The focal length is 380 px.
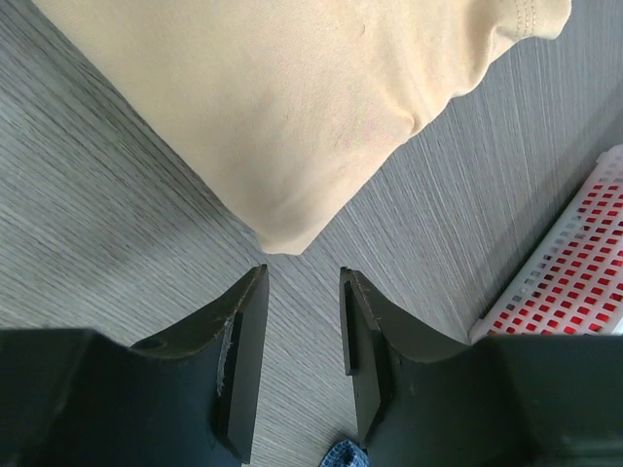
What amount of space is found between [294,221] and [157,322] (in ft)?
0.269

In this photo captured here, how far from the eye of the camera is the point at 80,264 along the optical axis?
0.149 m

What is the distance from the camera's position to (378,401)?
0.076 m

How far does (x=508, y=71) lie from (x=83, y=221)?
11.08 inches

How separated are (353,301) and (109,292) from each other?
0.107 metres

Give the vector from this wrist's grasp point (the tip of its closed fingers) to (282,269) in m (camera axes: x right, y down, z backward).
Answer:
(-0.014, 0.002, -0.061)

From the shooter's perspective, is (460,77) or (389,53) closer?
(389,53)

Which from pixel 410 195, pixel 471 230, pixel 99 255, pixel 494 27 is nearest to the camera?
pixel 99 255

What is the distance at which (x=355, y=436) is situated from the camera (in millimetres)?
317

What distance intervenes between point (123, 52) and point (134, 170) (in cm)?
4.8

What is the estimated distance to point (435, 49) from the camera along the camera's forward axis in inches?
6.93

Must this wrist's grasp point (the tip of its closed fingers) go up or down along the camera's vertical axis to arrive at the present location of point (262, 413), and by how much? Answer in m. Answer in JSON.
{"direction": "down", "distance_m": 0.097}

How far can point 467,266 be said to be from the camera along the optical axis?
1.080 ft

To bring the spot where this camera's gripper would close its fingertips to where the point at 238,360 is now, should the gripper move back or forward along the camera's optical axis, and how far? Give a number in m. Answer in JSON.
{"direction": "back", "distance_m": 0.061}

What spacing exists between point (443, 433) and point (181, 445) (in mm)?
41

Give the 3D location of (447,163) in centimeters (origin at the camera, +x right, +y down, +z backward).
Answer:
(9.3, -4.8, -26.3)

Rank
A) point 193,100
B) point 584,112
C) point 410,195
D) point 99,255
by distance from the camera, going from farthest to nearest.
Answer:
point 584,112 > point 410,195 > point 99,255 > point 193,100

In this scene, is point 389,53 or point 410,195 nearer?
point 389,53

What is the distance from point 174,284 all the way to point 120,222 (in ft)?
0.128

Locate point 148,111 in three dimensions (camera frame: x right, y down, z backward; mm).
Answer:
(-55, -41, -127)

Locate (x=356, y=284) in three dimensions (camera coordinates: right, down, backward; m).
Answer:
(0.014, 0.016, -0.122)

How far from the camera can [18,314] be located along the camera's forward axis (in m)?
0.143

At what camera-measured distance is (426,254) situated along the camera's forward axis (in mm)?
286

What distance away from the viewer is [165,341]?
0.247 ft

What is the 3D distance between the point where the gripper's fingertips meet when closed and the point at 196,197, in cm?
6.2

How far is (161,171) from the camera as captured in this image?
155 mm

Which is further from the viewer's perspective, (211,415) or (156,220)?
(156,220)
